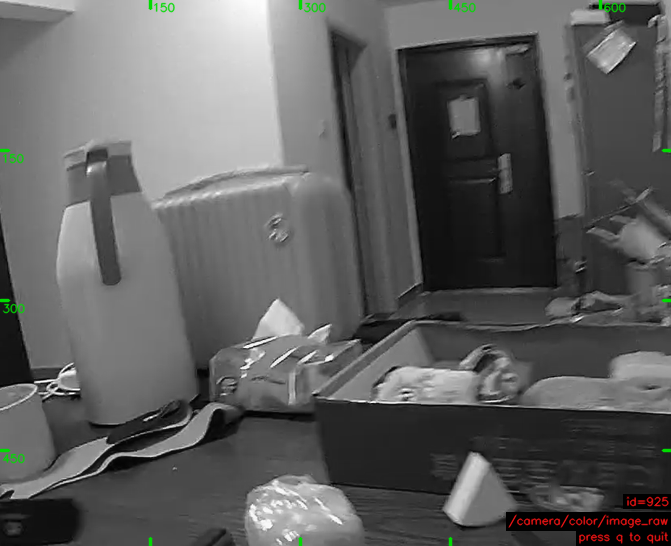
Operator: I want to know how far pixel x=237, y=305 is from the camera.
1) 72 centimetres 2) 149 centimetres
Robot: 1)
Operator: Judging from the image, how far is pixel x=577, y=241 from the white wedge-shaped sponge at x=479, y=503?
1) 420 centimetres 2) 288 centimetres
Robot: 1)
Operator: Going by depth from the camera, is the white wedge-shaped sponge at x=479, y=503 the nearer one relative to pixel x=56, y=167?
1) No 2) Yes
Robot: 2)
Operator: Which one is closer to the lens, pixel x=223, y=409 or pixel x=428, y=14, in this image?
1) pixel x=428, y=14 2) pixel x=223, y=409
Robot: 2)
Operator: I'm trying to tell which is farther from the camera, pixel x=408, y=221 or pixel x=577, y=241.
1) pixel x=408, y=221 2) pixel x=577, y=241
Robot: 1)
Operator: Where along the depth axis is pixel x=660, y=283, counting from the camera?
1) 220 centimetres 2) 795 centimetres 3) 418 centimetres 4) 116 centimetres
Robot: 1)
